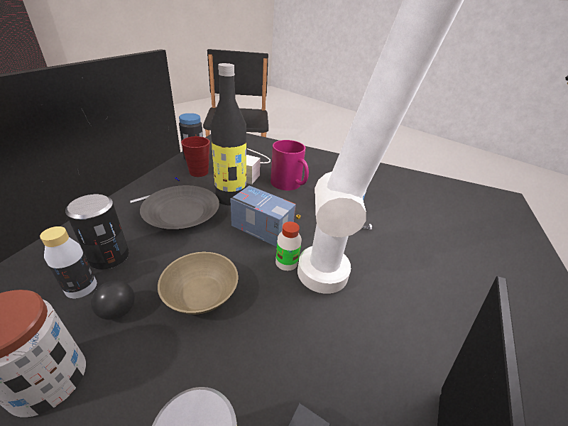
- I'd like the distance from the camera to the plate seen at <179, 206>.
- 67.4 cm.
- Find the depth of the bowl seen at <197, 282>.
- 50.4 cm.
- If I drew a straight line from the bowl seen at <197, 282> to the bottle seen at <228, 140>, how long would it be?
- 29.1 cm.
- Please determine whether the can seen at <98, 231> is closer to the camera than pixel <189, 184>. True or false?
- True.
- More than 100 cm between the camera and pixel <320, 261>? True or false?
- False.
- Is pixel <116, 160> farther from the camera than pixel <557, 361>? True or false?
- True.
- distance the plate seen at <179, 206> and pixel <355, 170>
- 44.6 cm.
- What's the 3D distance pixel <206, 242> to the can seen at <98, 231>?
- 19.2 cm.
